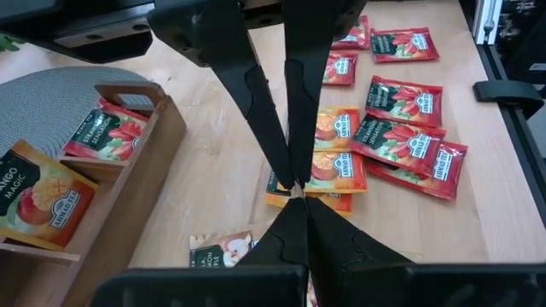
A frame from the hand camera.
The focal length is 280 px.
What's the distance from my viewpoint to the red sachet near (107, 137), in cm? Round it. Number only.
26
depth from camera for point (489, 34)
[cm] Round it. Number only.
33
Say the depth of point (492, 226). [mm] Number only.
214
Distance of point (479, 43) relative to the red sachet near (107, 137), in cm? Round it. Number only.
44
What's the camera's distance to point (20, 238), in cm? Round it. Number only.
20
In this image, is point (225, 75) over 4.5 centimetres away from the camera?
yes
